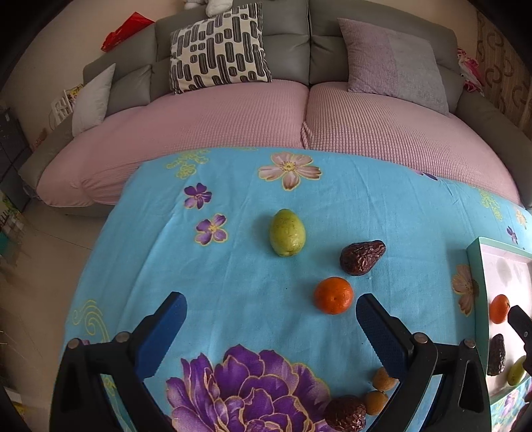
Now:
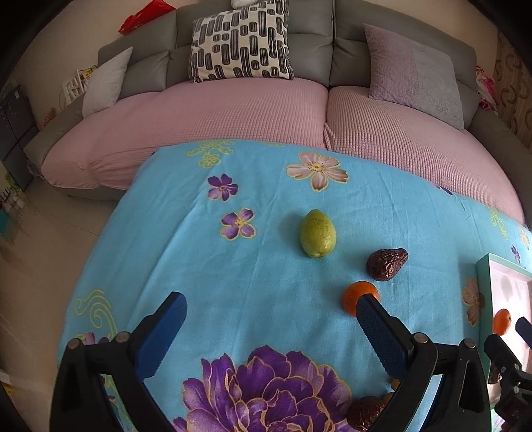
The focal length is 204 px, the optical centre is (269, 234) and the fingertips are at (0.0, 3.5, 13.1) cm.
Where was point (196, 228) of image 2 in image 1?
[173, 237]
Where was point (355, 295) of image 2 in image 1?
[326, 291]
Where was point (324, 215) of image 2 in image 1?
[292, 214]
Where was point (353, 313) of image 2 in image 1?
[327, 310]
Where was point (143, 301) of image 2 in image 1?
[129, 308]
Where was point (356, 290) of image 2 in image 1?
[327, 287]
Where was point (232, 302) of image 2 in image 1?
[207, 304]
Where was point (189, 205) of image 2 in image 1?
[167, 215]
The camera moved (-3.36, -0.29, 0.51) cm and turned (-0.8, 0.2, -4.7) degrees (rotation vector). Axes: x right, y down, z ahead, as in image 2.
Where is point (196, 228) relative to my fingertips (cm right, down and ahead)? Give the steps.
Match in image 1: (173, 237)
Lens distortion: too large to triangulate
Depth ≈ 22.7 cm
Right of the camera ≈ -8.5 cm
Down from the camera ≈ -0.6 cm
Offset = (right, down, depth) - fingertips = (-8.5, -0.6, 22.7) - (0.0, 3.5, 13.1) = (-8.5, -4.1, 9.6) cm
Would closing now pinch that exact spot? no
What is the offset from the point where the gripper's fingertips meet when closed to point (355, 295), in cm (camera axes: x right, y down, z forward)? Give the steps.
Match in image 1: (326, 291)
Lens distortion: too large to triangulate
Depth ≈ 16.9 cm
Right of the camera ≈ 7.9 cm
Down from the camera ≈ 5.6 cm
Offset = (right, down, depth) - fingertips = (7.9, 5.6, 16.9) - (0.0, 3.5, 13.1) = (7.9, 2.1, 3.8) cm
Would closing now pinch that exact spot? no
